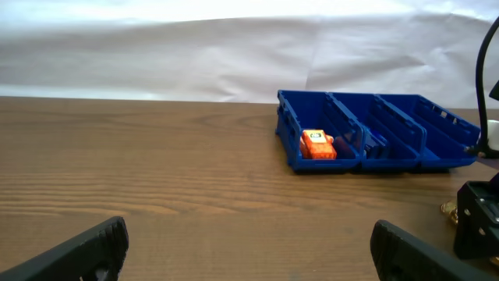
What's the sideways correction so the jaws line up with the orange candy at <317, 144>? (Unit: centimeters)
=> Best guess: 9.6 cm right.
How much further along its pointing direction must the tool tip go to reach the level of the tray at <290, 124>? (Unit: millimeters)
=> 313 mm forward.
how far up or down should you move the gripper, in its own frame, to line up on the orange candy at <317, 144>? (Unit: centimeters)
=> For the arm to point straight at the orange candy at <317, 144>, its up/down shift in gripper coordinates is 10.6 cm down.
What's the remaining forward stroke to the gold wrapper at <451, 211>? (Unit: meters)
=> 0.209 m in the pointing direction.
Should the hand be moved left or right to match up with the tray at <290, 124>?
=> Confirmed: right.
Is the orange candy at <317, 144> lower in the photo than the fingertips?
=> No.
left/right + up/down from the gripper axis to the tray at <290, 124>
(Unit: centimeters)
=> Aligning the claw with the tray at <290, 124> in the gripper's own frame takes 5.5 cm right and 8.5 cm down.
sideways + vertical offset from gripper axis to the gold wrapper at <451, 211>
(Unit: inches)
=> Move the gripper 10.6 in right and 6.4 in down.
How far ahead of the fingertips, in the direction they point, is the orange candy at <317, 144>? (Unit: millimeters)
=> It's 284 mm.
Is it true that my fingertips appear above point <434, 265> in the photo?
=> Yes.
